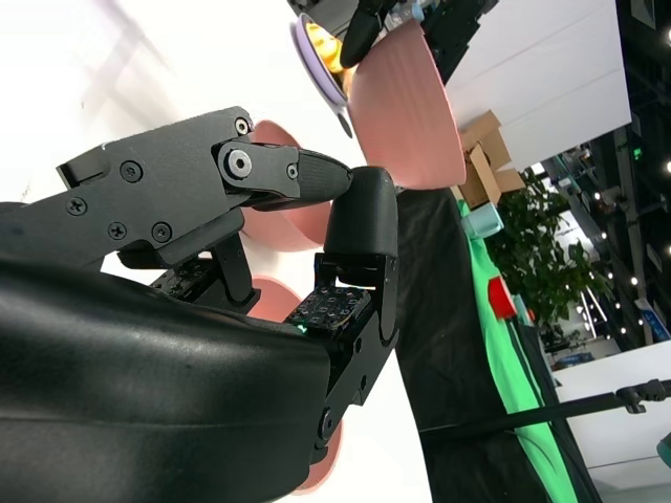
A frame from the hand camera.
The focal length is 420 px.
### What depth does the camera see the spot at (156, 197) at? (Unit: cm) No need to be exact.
7

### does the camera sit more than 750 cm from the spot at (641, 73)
no

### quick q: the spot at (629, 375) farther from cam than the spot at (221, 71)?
yes

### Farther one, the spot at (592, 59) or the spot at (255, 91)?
spot at (592, 59)

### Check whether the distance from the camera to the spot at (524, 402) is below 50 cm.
no

